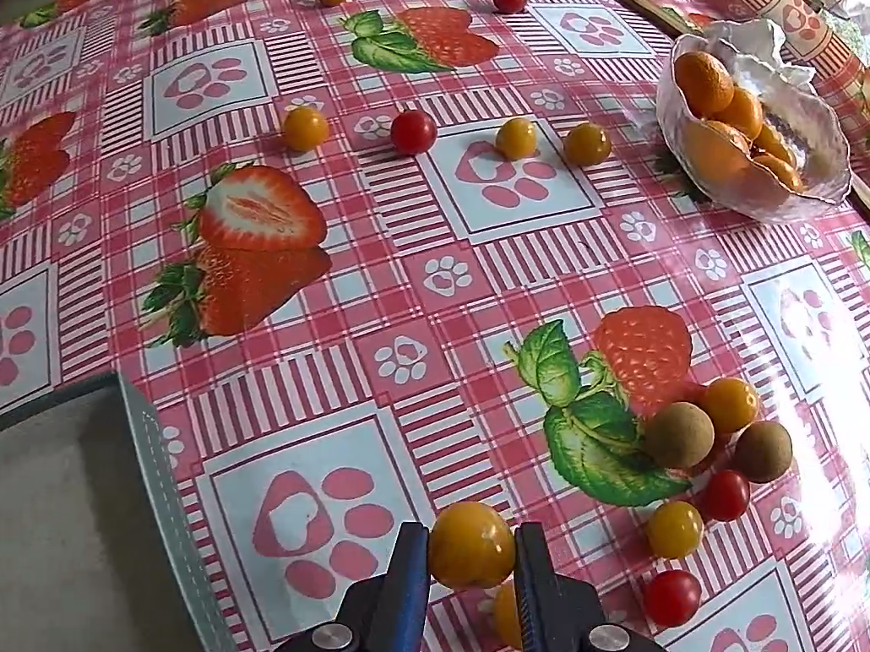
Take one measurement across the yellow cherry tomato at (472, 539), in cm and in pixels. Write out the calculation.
Actual size ≈ 2.1 cm
Endpoints: (472, 501), (472, 589)
Size in the image = 589 − 501 = 88 px
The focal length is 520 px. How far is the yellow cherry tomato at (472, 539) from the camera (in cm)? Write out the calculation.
Depth = focal length × actual size ÷ size in the image = 520 × 2.1 ÷ 88 = 12.4 cm
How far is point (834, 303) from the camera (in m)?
0.243
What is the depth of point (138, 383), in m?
0.170
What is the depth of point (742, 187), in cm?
21.3
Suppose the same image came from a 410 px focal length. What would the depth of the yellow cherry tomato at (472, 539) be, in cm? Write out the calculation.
Depth = focal length × actual size ÷ size in the image = 410 × 2.1 ÷ 88 = 9.8 cm
